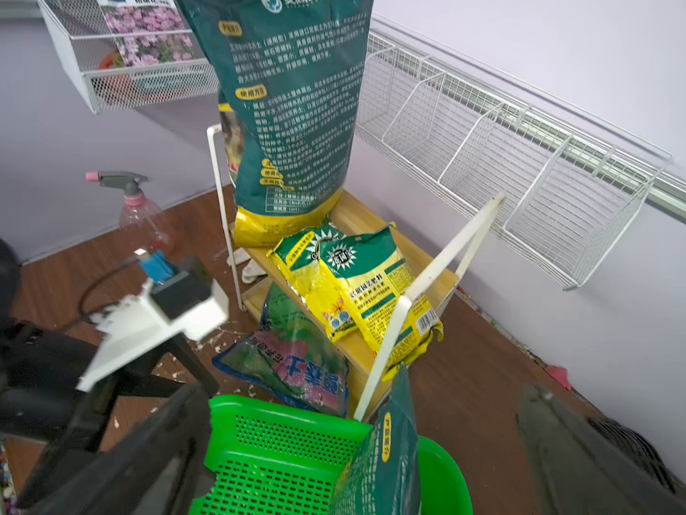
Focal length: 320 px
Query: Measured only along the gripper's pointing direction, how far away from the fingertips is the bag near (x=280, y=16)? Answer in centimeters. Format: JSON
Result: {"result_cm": 25.5}
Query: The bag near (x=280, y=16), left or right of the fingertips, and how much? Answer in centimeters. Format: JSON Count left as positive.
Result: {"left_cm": 7.2}
